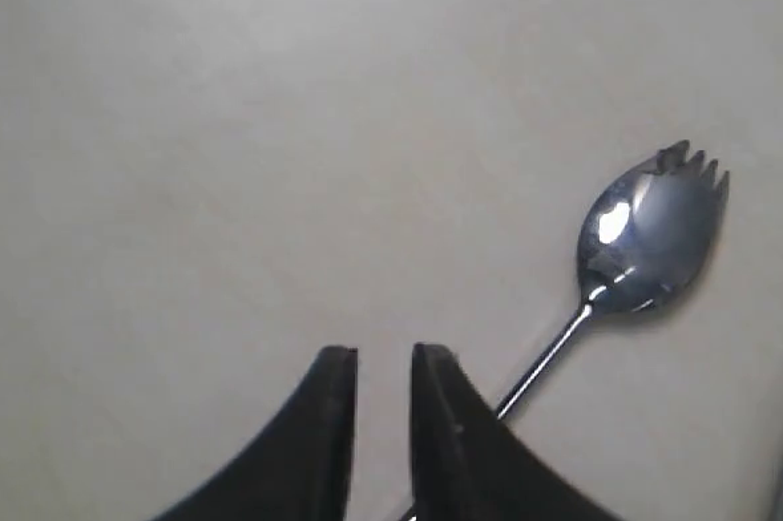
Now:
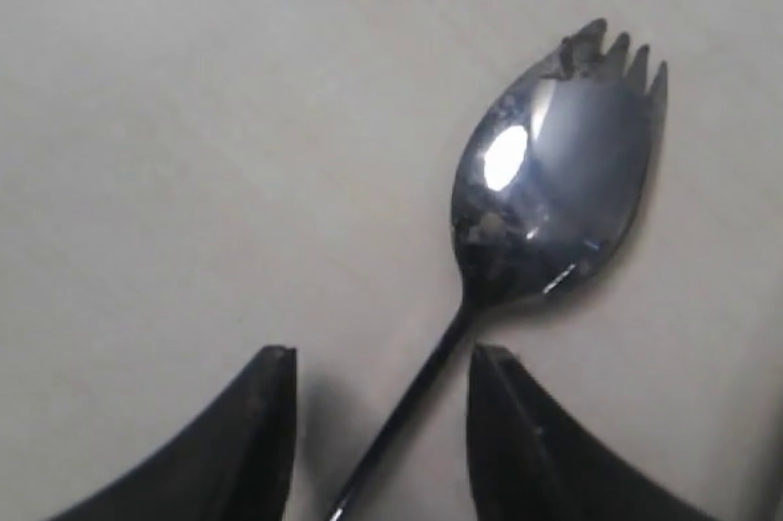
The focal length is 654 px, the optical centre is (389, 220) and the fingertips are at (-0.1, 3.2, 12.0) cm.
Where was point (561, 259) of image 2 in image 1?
[645, 293]
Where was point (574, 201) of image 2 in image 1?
[658, 255]
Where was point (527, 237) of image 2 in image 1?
[627, 271]
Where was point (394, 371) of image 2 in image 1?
[521, 355]
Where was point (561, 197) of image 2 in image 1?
[649, 251]
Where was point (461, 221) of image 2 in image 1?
[583, 254]
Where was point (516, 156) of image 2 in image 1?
[621, 220]
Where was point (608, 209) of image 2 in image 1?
[680, 263]
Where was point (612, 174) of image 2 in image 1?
[684, 240]
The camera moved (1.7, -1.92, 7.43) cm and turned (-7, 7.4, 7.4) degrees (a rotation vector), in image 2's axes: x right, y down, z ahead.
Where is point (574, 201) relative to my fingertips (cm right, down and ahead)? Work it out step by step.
Same point in image 1: (658, 255)
Lens distortion: small
Corrected for the turn = (658, 255) rotated by (7, -7.4, -7.4) degrees = (562, 147)
Shift in y = 147 − 201 = -54 px
Pixels from centre = 147 − 220 = -73 px
Depth = (focal length × move down − pixels from centre × move ahead) ÷ shift = (654 × (-1.92) − (-73) × 7.43) ÷ (-54) = (-1255.68 − (-542.39)) ÷ (-54) = -713.29 ÷ (-54) = 13.2 cm
Right of the camera = (x − centre x) × depth ÷ focal length = (574 − 389) × 13.2 ÷ 654 = 3.7 cm
Down from the camera = (y − centre y) × depth ÷ focal length = (201 − 220) × 13.2 ÷ 654 = -0.4 cm
Offset = (right, down, depth) − fingertips = (3.7, -0.4, 13.2) − (-0.1, 3.2, 12.0) = (3.8, -3.6, 1.2) cm
Would closing now pinch that exact spot? no
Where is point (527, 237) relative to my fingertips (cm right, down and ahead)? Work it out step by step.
Same point in image 1: (627, 271)
Lens distortion: small
Corrected for the turn = (627, 271) rotated by (7, -7.4, -7.4) degrees = (535, 166)
Shift in y = 166 − 237 = -71 px
Pixels from centre = 166 − 220 = -54 px
Depth = (focal length × move down − pixels from centre × move ahead) ÷ shift = (654 × (-1.92) − (-54) × 7.43) ÷ (-71) = (-1255.68 − (-401.22)) ÷ (-71) = -854.46 ÷ (-71) = 12.0 cm
Right of the camera = (x − centre x) × depth ÷ focal length = (527 − 389) × 12.0 ÷ 654 = 2.5 cm
Down from the camera = (y − centre y) × depth ÷ focal length = (237 − 220) × 12.0 ÷ 654 = 0.3 cm
Offset = (right, down, depth) − fingertips = (2.5, 0.3, 12.0) − (-0.1, 3.2, 12.0) = (2.6, -2.9, 0.0) cm
Would closing now pinch that exact spot? no
